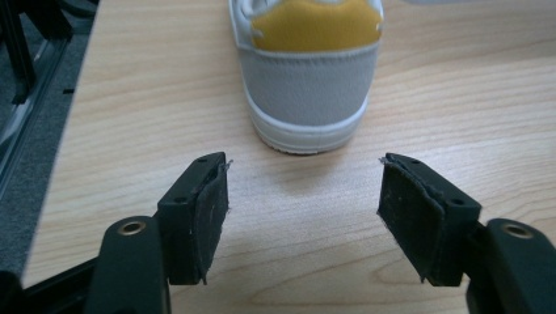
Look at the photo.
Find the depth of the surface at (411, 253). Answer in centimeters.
8.3 cm.
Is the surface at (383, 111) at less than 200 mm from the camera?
Yes.
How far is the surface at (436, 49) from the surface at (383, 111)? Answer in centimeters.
7.3 cm.
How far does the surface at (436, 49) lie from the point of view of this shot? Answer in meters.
0.191 m.
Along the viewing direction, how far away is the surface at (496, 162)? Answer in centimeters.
14.5 cm.
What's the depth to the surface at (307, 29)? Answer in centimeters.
9.4 cm.
